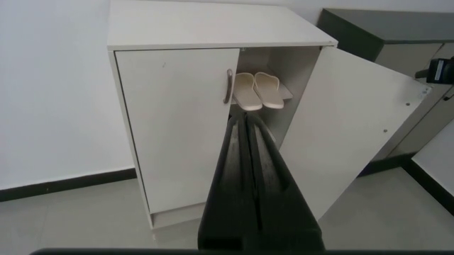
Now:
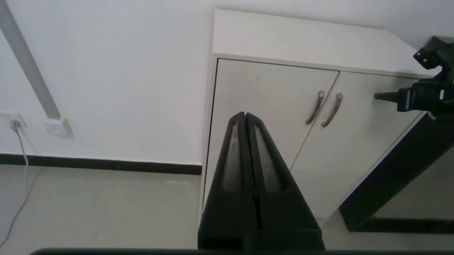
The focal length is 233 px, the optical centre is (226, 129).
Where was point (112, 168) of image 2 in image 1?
[42, 193]
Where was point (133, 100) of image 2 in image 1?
[45, 112]
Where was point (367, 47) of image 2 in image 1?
[266, 23]
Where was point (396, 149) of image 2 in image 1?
hidden
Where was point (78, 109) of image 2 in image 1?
out of view
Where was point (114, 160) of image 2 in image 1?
[42, 183]
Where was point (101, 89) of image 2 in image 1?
out of view
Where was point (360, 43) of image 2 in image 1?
[260, 21]
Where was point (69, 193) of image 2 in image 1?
out of view
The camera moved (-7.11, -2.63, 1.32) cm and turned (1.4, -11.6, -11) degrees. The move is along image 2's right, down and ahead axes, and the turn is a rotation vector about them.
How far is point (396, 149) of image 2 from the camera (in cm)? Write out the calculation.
In image 1: hidden, so can't triangulate
Depth ≈ 82.1 cm
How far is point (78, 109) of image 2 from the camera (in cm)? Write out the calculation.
In image 1: out of view, so can't triangulate
Depth ≈ 88.9 cm
